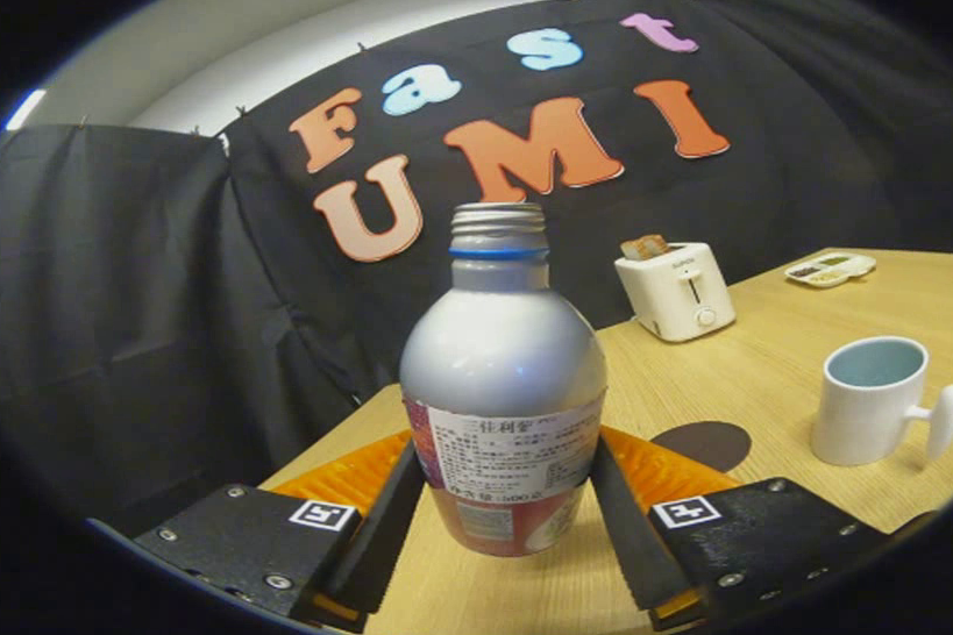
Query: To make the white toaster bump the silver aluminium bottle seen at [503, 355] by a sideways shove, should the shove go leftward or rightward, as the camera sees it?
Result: leftward
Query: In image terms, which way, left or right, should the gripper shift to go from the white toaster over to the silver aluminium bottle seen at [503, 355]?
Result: left
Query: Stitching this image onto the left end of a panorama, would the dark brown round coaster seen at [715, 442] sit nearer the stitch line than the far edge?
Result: yes
